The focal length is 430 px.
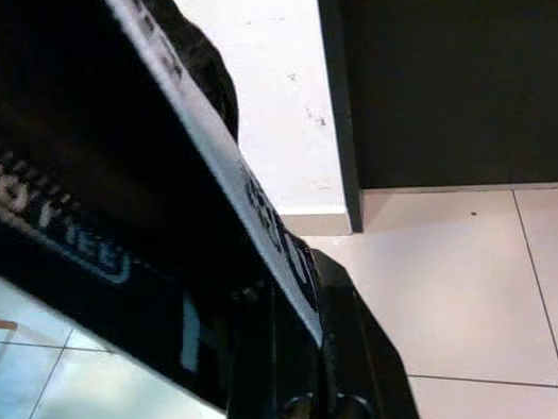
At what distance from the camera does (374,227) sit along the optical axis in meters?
1.04

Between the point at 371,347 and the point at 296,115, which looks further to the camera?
the point at 296,115

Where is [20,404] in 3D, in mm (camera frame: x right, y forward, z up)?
(-548, 903, -413)

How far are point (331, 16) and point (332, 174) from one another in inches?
12.87

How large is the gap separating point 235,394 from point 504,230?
40.24 inches

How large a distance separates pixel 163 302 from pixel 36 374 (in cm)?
105.8

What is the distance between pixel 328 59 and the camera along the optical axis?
2.336 ft

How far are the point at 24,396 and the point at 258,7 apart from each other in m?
0.91

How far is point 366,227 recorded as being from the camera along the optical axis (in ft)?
3.44

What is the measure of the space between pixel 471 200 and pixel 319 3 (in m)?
0.61

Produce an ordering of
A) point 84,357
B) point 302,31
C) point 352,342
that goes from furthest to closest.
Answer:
point 84,357, point 302,31, point 352,342

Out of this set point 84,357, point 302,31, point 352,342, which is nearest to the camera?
point 352,342

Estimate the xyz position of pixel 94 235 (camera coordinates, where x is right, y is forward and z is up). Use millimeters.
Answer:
(-33, 77, -5)

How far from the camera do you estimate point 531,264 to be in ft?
2.95

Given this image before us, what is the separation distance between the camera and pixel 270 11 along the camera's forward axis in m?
0.66

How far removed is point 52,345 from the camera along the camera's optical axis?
3.215ft

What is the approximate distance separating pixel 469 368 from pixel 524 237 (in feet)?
1.03

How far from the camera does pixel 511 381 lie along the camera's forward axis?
79.3 centimetres

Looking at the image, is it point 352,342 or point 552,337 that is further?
point 552,337

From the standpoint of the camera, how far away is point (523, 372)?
2.615 feet

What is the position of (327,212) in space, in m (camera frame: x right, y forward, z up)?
(0.109, 0.978, -0.005)

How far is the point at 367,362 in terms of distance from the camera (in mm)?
67

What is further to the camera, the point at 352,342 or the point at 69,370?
the point at 69,370
